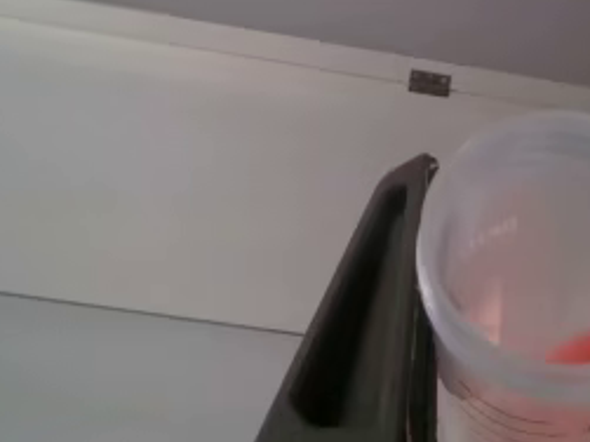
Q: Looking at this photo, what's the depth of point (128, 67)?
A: 811 millimeters
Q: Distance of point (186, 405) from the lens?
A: 1065 millimeters
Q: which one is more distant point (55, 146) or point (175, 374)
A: point (175, 374)
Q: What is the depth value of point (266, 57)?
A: 796 millimeters
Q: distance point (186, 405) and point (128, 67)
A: 475 millimeters
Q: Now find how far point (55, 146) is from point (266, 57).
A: 267 millimeters
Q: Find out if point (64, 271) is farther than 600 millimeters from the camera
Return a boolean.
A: true
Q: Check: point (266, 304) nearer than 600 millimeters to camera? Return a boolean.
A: false
